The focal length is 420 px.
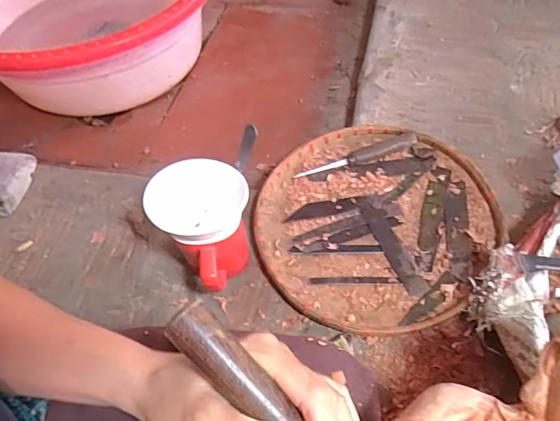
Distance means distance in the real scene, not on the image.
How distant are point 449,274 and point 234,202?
253 mm

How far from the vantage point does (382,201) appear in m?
0.542

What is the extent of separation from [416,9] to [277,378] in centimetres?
81.8

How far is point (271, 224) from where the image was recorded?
537mm

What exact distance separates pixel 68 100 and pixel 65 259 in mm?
332

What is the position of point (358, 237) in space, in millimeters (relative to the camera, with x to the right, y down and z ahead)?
(98, 34, 515)

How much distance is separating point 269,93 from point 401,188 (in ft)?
1.121

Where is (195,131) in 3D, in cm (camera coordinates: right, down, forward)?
(-13.8, -12.8, 73.3)

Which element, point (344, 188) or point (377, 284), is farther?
point (344, 188)

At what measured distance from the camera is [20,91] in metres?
0.773

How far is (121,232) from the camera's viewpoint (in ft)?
1.849

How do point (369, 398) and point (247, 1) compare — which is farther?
point (247, 1)

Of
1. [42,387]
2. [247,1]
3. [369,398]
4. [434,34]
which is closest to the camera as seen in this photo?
[42,387]

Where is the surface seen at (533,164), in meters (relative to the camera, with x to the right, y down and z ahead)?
(0.346, -0.063, 0.557)

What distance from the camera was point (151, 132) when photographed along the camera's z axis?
2.475ft

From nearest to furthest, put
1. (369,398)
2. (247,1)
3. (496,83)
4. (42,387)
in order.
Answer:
(42,387) < (369,398) < (496,83) < (247,1)

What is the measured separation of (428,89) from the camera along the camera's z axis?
681mm

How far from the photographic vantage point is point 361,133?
23.94 inches

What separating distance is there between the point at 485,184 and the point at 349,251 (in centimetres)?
19.7

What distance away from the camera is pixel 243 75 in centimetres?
83.6

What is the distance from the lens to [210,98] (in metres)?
0.793

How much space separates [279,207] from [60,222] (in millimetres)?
290

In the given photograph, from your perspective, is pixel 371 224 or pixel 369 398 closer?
pixel 369 398
